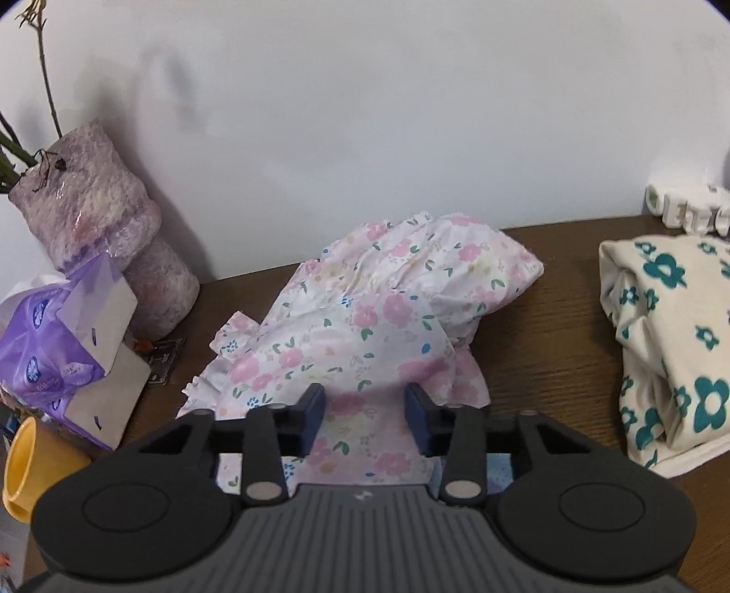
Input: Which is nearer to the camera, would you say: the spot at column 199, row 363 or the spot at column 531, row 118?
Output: The spot at column 531, row 118.
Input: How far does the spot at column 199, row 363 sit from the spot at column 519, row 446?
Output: 29 cm.
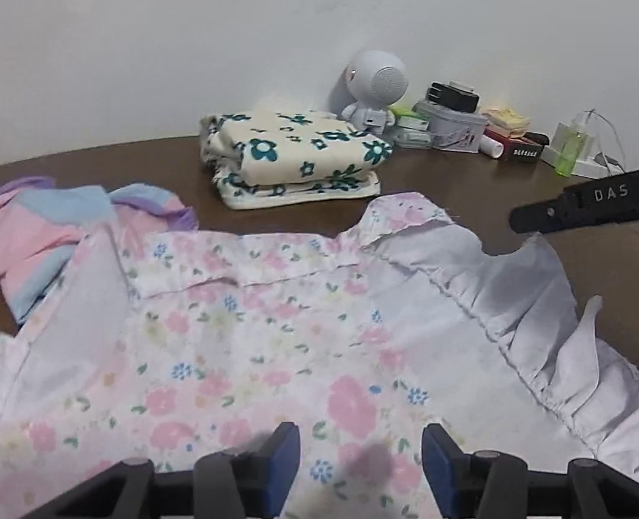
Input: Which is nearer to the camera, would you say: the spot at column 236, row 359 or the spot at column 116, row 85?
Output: The spot at column 236, row 359.
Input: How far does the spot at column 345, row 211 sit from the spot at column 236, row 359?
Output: 22 cm.
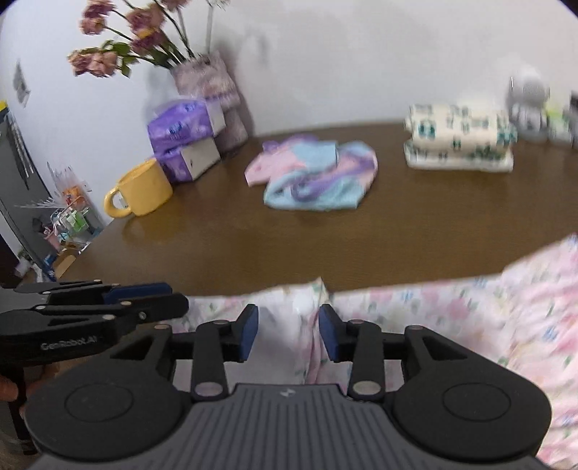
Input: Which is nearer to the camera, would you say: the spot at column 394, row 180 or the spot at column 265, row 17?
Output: The spot at column 394, row 180.
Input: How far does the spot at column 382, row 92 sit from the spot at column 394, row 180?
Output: 29 cm.
